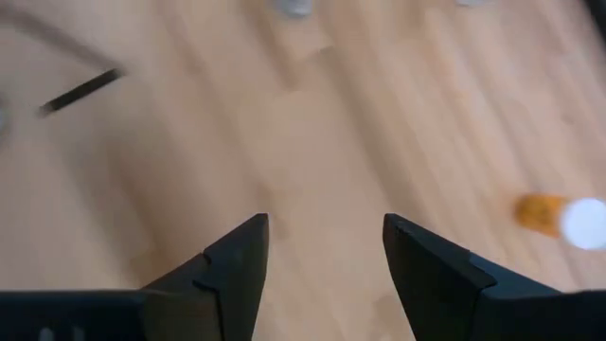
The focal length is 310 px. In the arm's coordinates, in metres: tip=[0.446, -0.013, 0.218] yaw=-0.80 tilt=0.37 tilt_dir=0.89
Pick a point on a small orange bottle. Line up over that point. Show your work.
Small orange bottle: at (559, 215)
Spot straight below the gripper: (321, 191)
Error right in the picture: about 0.212 m
Error up in the picture: about -0.019 m
Picture right, in the arm's axes = (cos(yaw), sin(yaw)) = (cos(-0.80), sin(-0.80)) = (0.697, -0.717)
Picture up, in the arm's axes = (-sin(yaw), cos(yaw)) = (0.717, 0.697)
Move = error right * picture right + error up * picture up = 0.212 * (0.697, -0.717) + (-0.019) * (0.717, 0.697) = (0.134, -0.165) m
Target = tip + move = (0.446, -0.013) + (0.134, -0.165) = (0.580, -0.178) m
Length of the move = sqrt(0.134^2 + (-0.165)^2) = 0.213 m
Already lined up (within 0.02 m)? 0.213 >= 0.02, so no
